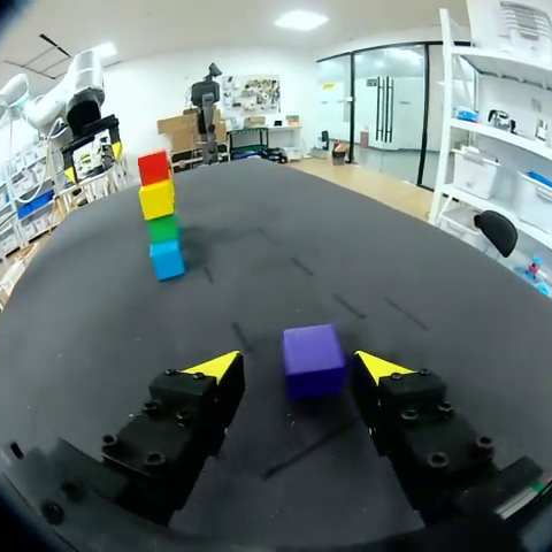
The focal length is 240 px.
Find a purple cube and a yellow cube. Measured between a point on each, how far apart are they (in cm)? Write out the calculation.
Purple cube: pixel (313, 353), depth ≈ 10.9 cm
Yellow cube: pixel (156, 196), depth ≈ 18.7 cm
Difference in the image plane ≈ 17.7 cm
Depth difference = 18.7 − 10.9 = 7.8 cm
Distance = √(difference in the image plane² + depth difference²) = √(17.7² + 7.8²) = 19.3 cm
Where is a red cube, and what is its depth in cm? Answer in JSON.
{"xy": [154, 169], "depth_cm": 19.0}
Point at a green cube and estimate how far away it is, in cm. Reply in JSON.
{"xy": [165, 227], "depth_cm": 21.1}
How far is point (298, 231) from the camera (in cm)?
29.5
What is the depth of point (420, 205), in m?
2.55
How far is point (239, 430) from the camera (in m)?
0.10
